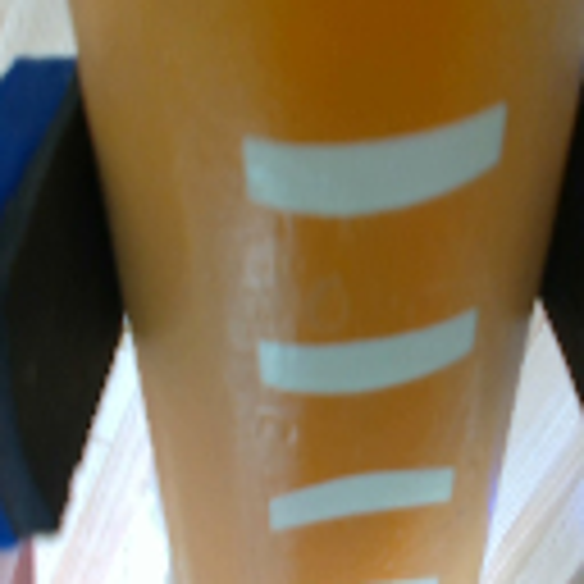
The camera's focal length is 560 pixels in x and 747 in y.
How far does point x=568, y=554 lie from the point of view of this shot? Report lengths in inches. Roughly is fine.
18 inches.
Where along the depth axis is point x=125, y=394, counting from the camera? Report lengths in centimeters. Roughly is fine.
38 centimeters.
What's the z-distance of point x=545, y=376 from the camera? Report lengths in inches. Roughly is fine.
16 inches.
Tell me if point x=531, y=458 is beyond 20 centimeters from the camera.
Yes.
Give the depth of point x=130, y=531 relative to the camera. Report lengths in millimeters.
411 millimeters.
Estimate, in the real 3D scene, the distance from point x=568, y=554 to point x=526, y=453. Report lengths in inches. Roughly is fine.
3 inches.
